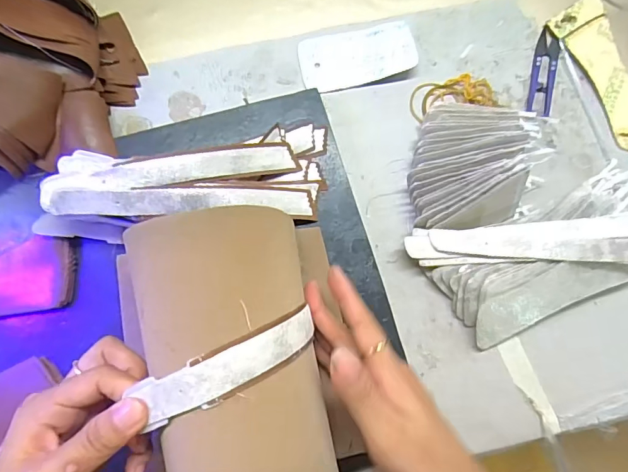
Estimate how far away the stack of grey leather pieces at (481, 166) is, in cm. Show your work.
Endpoints: (413, 151), (553, 151)
Real size: about 11.7 cm
Size in pixels = 553 - 413 = 140 px
Focal length: about 440 px
Depth = focal length * real size / size in pixels = 440 * 11.7 / 140 = 36.8 cm
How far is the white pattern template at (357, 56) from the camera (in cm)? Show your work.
Endpoints: (300, 68), (415, 45)
Real size: about 10.7 cm
Size in pixels = sqrt((415 - 300)^2 + (68 - 45)^2) = 117 px
Depth = focal length * real size / size in pixels = 440 * 10.7 / 117 = 40.2 cm
